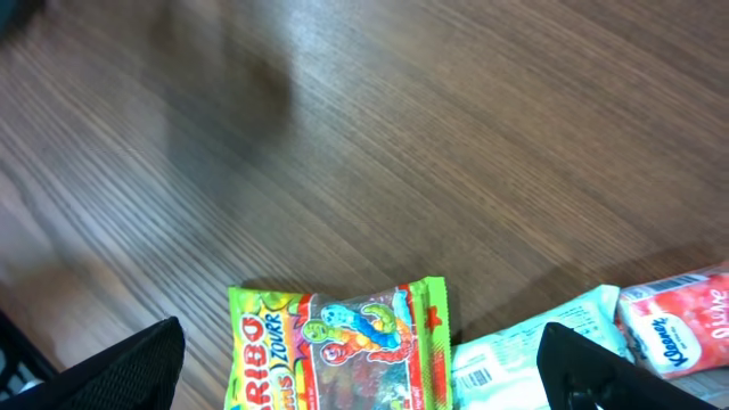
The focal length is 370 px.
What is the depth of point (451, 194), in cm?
27.4
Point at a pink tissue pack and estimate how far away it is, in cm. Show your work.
Location: (682, 331)
Edge pixels: (668, 278), (689, 372)
Apparent size = sqrt((689 - 668)**2 + (372 - 278)**2) = 96 px
Real size ~ 5.3 cm
Depth = focal length * real size / apparent size = 370 * 5.3 / 96 = 20.4 cm
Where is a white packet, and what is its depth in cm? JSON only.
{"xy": [513, 355], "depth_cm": 23.9}
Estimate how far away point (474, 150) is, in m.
0.272
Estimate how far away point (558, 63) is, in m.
0.262
